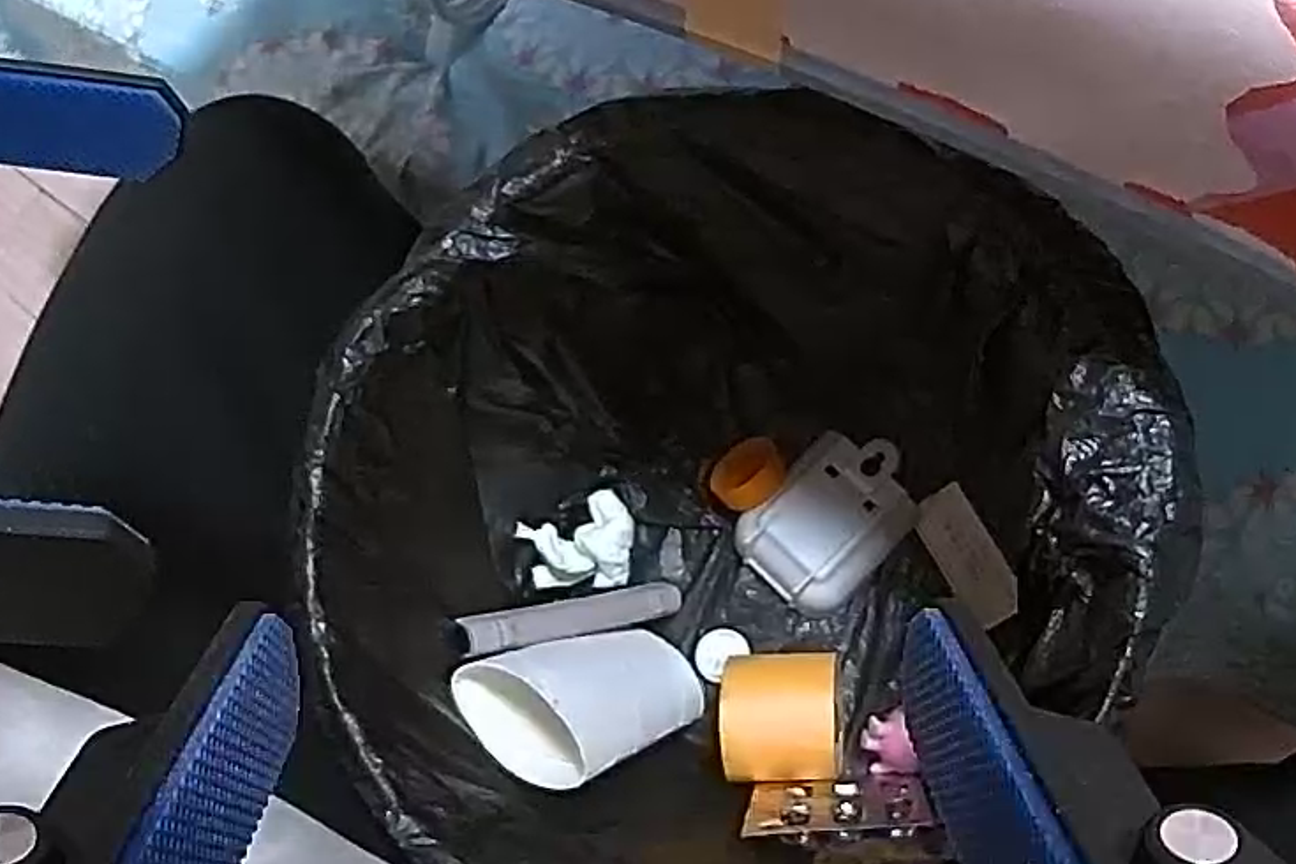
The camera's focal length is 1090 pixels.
(1) Someone told to hand over the left one of the yellow tape roll and the white paper cup, as seen in this photo, gives the yellow tape roll. Was that wrong?
Solution: yes
(2) Suppose the right side of the image were blacked out. Would the part of the black bag at pixel x=1117, y=427 be hidden?
Solution: yes
(3) Which half of the picture would contain the part of the black bag at pixel x=1117, y=427, left or right, after a flip that keeps the top and bottom edges where they are?
Solution: left
(4) After mirroring the image left-to-right, would the yellow tape roll sit to the left or right of the white paper cup?
Solution: left
